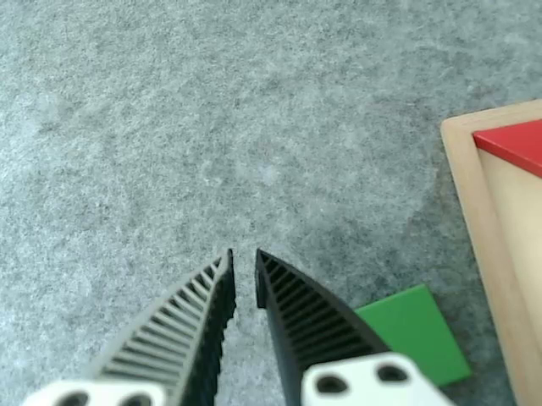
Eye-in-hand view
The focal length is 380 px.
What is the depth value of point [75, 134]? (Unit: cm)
22.3
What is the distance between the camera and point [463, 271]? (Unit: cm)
14.9
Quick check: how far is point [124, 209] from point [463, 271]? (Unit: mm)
160
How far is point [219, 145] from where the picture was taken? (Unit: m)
0.195
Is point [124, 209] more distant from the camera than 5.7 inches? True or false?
true
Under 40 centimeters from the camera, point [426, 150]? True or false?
true
